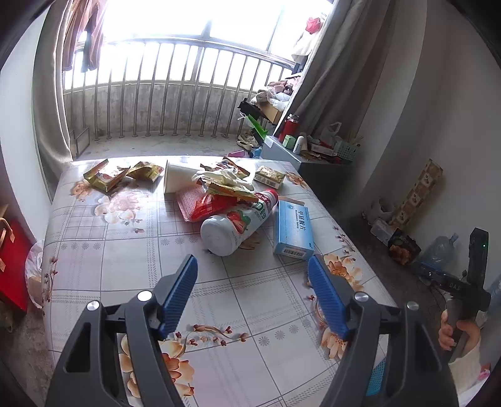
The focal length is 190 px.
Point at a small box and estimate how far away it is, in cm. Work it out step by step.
Pixel: (269, 175)
Opposite edges: (256, 171), (282, 182)
Apparent span = √((282 − 256)² + (182 − 171)²) = 28 px
Real span ≈ 7.6 cm
Depth = focal length × real span / apparent span = 190 × 7.6 / 28 = 51.6 cm
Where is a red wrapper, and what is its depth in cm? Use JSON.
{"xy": [207, 203], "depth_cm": 29.9}
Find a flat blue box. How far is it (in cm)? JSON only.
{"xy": [293, 229], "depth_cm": 35.8}
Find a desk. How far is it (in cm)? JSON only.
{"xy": [110, 266], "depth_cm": 22.4}
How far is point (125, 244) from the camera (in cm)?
26.1
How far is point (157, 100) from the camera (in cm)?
153.2
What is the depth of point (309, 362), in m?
0.196
